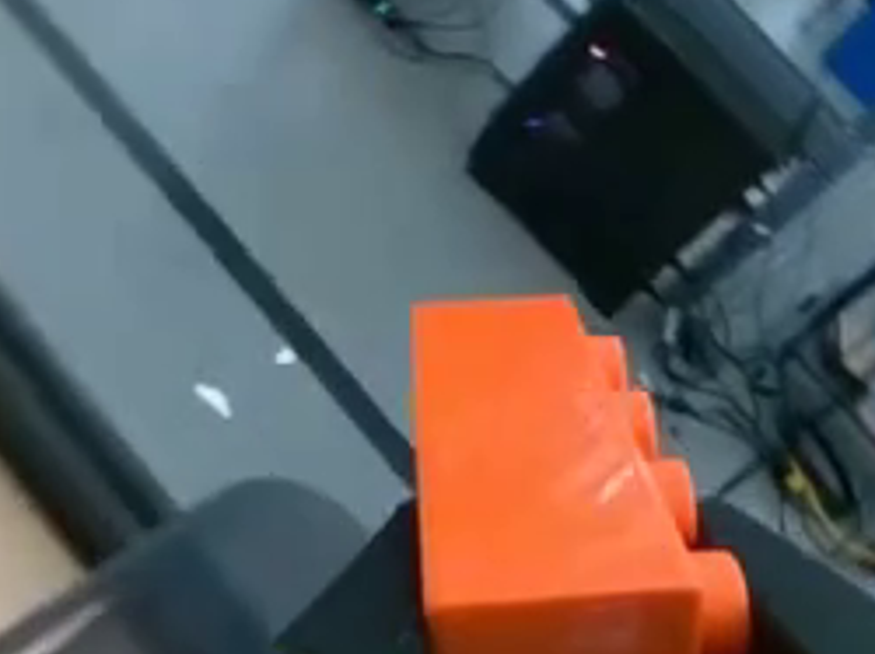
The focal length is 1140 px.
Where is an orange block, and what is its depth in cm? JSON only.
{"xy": [547, 596], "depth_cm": 7.9}
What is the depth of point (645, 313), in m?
2.371
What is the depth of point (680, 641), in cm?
8.1
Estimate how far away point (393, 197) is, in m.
2.086
